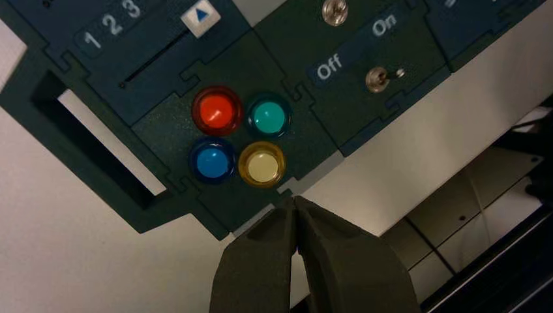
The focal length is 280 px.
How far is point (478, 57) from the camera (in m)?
0.290
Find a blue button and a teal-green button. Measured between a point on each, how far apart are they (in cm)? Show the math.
Blue button: at (212, 162), depth ~ 18.5 cm
Teal-green button: at (269, 115), depth ~ 18.2 cm
Difference in the image plane ~ 4.8 cm
Depth difference = 18.5 - 18.2 = 0.3 cm
Distance = sqrt(difference in the image plane**2 + depth difference**2) = sqrt(4.8**2 + 0.3**2) = 4.8 cm
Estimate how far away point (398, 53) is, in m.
0.195
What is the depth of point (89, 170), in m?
0.182
